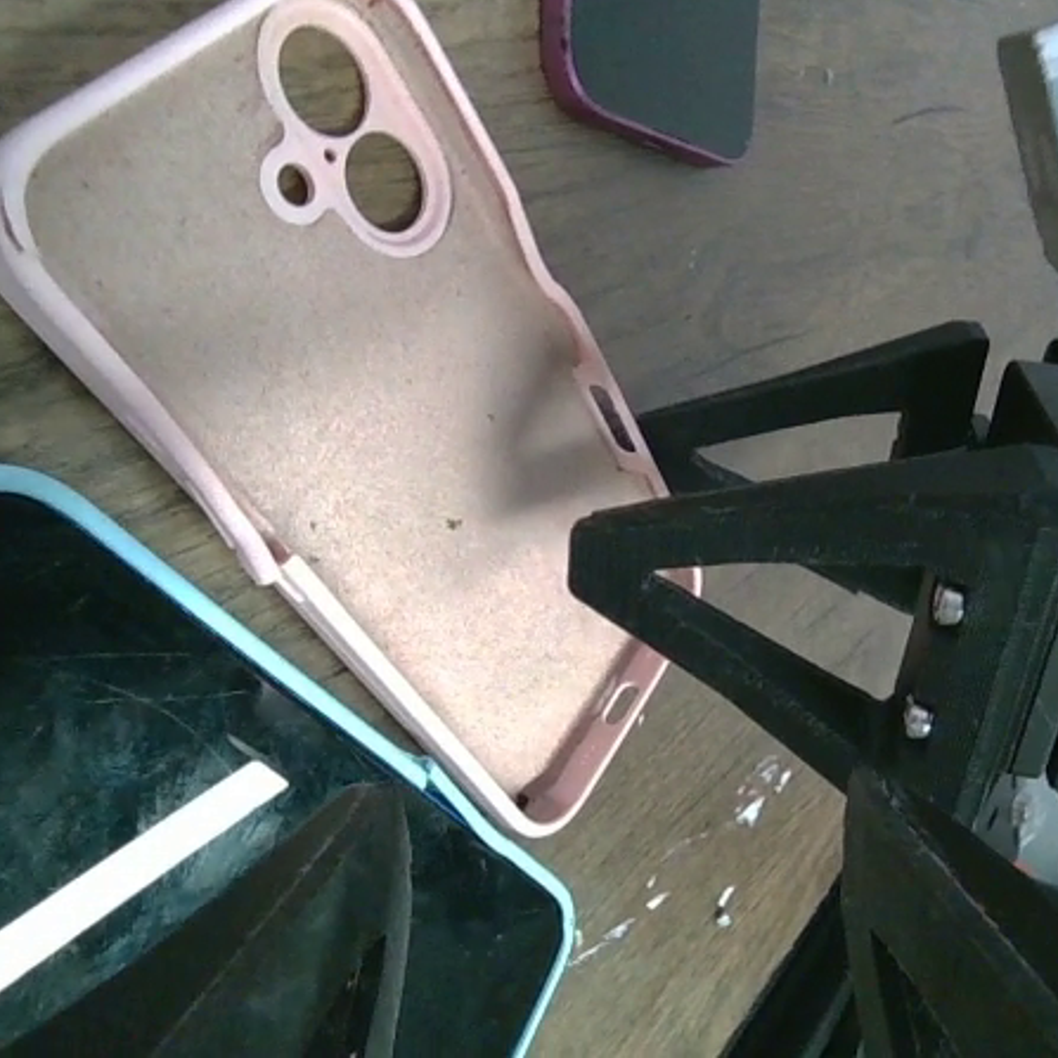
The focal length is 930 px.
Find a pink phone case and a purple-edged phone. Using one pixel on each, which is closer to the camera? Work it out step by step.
Pink phone case: pixel (386, 408), depth ≈ 16.1 cm
Purple-edged phone: pixel (649, 3), depth ≈ 20.0 cm
Compare the depths: 16.1 < 20.0
Answer: pink phone case
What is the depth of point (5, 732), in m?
0.108
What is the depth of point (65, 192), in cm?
11.8
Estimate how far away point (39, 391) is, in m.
0.118
